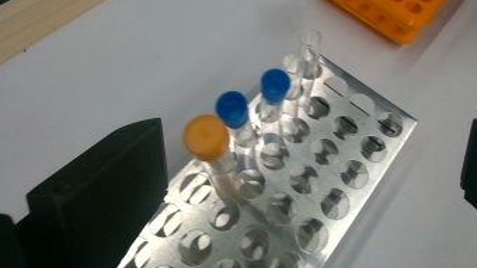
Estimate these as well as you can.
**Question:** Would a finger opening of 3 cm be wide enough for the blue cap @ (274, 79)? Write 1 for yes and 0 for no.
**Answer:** 1

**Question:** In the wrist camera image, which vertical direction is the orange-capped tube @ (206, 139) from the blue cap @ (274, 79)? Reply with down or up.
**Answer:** down

